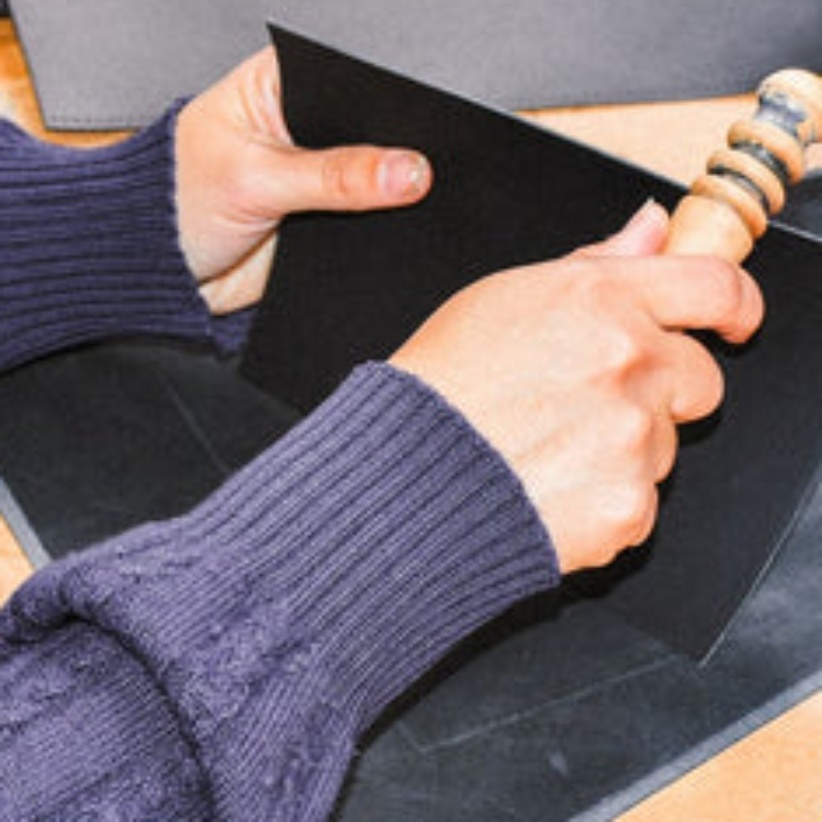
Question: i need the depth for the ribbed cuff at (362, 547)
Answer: Around 32.5 inches

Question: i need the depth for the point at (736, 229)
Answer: Around 34.8 inches

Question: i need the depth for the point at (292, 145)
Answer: Around 39.2 inches

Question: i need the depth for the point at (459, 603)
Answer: Around 33.1 inches

